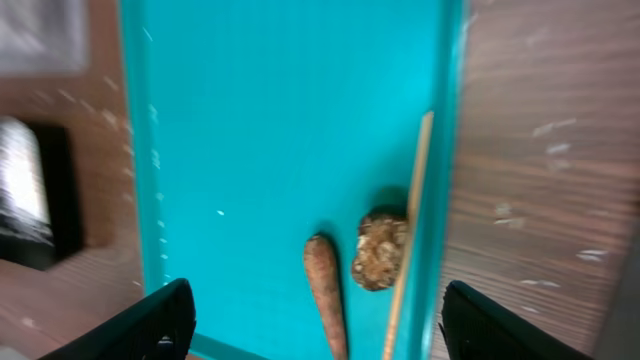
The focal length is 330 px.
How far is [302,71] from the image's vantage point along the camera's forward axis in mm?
261

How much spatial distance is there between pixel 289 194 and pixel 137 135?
0.616 ft

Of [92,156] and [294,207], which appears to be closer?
[294,207]

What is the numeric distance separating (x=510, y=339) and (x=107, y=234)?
457 millimetres

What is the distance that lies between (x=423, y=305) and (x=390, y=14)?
215 millimetres

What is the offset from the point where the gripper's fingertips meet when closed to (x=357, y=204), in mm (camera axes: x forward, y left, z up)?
(167, -33, 14)

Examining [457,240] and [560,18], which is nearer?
[560,18]

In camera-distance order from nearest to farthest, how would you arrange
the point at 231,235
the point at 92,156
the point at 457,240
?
the point at 457,240 → the point at 231,235 → the point at 92,156

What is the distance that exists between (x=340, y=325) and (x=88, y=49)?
1.289 feet

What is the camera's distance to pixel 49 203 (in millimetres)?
398

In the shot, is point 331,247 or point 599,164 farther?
point 331,247

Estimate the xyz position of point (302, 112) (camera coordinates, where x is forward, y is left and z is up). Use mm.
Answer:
(267, 12, 54)

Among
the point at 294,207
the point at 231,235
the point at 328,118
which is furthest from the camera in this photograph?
the point at 231,235

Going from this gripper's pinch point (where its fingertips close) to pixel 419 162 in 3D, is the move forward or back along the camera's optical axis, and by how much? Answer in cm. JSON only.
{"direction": "forward", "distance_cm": 14.1}

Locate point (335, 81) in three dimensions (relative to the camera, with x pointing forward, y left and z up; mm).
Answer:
(252, -14, 75)

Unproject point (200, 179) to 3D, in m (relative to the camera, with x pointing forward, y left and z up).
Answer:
(0.324, 0.117, -0.001)

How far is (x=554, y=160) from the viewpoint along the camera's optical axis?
20.5 centimetres

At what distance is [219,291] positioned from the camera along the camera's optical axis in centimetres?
34.0

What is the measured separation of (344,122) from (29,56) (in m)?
0.422

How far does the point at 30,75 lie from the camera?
408mm

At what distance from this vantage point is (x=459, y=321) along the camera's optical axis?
0.085 metres

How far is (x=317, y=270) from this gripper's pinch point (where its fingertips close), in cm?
16.8

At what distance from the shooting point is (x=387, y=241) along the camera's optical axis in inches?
9.22

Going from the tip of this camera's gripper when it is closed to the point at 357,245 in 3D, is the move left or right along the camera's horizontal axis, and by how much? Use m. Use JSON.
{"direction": "right", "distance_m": 0.031}

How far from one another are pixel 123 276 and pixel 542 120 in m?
0.465

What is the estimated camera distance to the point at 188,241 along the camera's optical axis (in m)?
0.346

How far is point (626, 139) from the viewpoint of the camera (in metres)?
0.189
